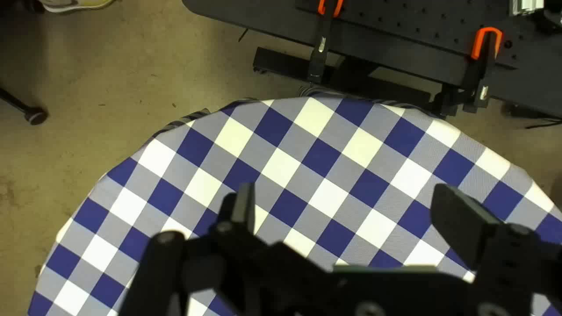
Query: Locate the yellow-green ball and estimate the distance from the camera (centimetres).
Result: not in the image
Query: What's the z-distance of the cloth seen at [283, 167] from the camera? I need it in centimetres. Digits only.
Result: 46.7
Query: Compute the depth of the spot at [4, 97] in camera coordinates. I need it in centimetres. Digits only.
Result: 121.2
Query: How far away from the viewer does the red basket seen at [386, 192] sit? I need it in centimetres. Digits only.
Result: not in the image
